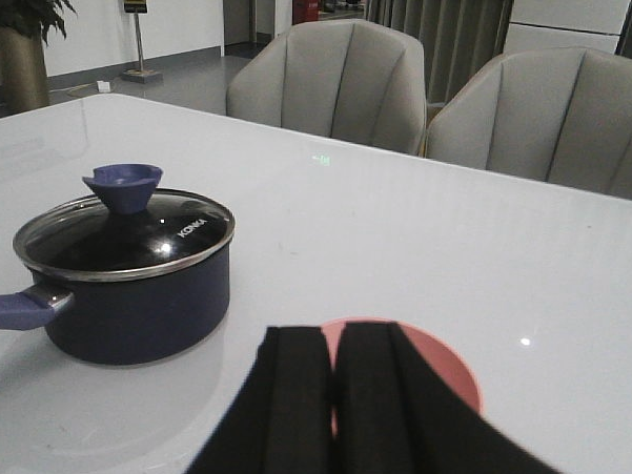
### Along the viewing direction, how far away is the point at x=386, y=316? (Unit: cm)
50.4 centimeters

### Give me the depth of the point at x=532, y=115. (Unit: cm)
106.7 centimeters

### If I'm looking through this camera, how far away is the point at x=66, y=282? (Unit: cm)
37.9 centimeters

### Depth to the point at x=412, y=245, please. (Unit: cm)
62.7 centimeters

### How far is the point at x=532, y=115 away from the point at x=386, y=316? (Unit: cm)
75.5 centimeters

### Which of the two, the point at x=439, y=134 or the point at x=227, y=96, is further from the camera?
The point at x=227, y=96

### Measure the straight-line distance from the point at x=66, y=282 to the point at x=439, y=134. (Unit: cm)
84.4 centimeters

